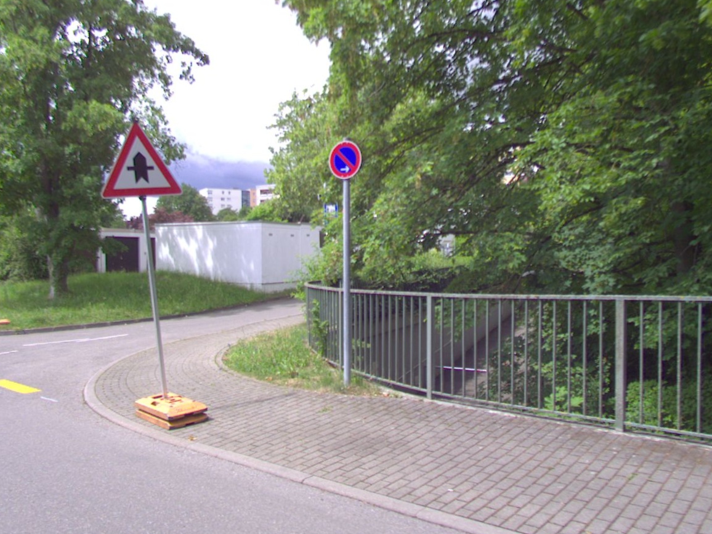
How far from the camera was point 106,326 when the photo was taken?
58.8 feet

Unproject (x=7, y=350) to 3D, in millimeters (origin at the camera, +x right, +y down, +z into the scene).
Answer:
(-7326, 1700, 12754)

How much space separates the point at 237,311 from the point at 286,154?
20.2m

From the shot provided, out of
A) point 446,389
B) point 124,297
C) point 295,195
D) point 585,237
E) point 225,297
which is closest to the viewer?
point 585,237

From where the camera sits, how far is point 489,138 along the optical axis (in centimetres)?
900

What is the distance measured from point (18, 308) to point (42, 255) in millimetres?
5757

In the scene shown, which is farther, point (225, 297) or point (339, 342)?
point (225, 297)

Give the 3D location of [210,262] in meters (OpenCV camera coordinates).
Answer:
(-6.24, -0.16, 26.37)

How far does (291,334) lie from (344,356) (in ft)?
11.3

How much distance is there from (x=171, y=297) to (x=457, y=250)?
14.5 m

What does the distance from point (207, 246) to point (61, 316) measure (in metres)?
8.45

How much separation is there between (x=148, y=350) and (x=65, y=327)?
8068 millimetres

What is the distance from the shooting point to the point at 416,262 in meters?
9.73

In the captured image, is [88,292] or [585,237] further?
[88,292]

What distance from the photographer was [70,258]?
2140cm

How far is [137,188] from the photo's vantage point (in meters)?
6.13

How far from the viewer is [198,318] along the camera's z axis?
758 inches

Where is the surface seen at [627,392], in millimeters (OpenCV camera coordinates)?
(3963, 1768, 8969)

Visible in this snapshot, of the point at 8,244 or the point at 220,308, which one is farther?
the point at 8,244

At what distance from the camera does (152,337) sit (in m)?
14.2

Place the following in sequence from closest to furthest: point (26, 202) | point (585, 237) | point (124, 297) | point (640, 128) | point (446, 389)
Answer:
point (640, 128)
point (585, 237)
point (446, 389)
point (124, 297)
point (26, 202)

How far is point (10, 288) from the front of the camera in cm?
2282

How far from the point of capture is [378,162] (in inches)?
484
